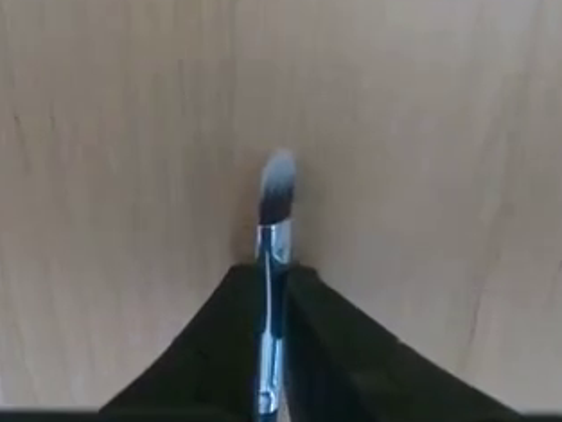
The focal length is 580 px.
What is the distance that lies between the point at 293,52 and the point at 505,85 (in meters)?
0.04

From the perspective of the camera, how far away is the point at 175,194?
0.11 m

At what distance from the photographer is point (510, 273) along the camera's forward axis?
0.405 feet

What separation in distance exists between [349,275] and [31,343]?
0.226ft

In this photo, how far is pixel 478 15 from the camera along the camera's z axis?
104 mm

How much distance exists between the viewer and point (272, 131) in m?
0.11

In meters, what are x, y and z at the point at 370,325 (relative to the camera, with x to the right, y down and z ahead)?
(0.012, 0.016, 0.084)

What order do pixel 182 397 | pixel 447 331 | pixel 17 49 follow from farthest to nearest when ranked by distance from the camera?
pixel 447 331 > pixel 17 49 > pixel 182 397

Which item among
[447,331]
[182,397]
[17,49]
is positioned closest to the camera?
[182,397]

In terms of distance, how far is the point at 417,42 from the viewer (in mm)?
105

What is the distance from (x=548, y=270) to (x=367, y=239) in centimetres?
3.8

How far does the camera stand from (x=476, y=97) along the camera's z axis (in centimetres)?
11.0

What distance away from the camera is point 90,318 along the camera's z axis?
0.392 feet

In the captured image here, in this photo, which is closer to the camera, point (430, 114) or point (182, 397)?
point (182, 397)

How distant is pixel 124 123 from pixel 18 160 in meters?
0.02

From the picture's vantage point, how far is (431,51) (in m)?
0.11

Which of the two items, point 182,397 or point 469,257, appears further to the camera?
point 469,257

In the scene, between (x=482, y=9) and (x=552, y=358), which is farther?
(x=552, y=358)

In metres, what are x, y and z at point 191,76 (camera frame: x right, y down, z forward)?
(-0.016, -0.024, 0.104)

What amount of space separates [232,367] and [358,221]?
5.4 centimetres

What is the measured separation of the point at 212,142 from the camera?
0.11 meters

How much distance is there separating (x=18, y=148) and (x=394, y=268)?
7.7 cm

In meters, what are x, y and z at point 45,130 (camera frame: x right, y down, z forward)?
(-0.044, -0.015, 0.105)
